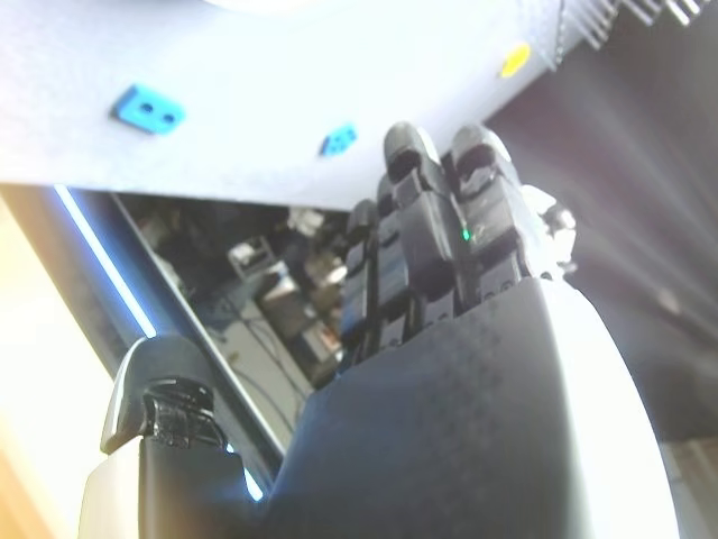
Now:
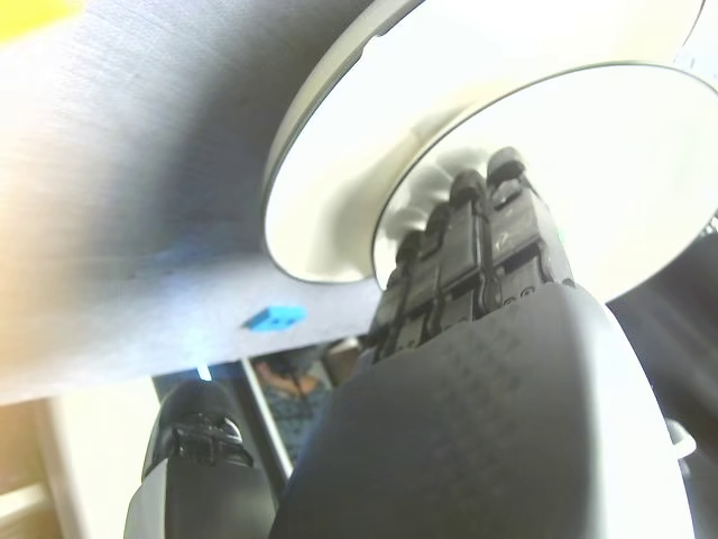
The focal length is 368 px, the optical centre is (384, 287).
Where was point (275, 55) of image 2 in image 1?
out of view
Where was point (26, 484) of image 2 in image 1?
out of view
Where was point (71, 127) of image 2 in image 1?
out of view
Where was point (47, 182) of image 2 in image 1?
out of view
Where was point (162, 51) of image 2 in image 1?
out of view
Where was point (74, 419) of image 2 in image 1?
out of view
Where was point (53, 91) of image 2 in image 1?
out of view
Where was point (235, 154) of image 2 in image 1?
out of view
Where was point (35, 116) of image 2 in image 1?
out of view
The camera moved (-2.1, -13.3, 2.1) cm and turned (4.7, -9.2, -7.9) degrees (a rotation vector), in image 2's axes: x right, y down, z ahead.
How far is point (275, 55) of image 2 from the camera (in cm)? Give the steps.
Same point in image 1: out of view, so can't triangulate
Depth ~ 10.2 cm
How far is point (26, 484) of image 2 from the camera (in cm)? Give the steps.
Same point in image 1: out of view, so can't triangulate
Depth ~ 48.2 cm
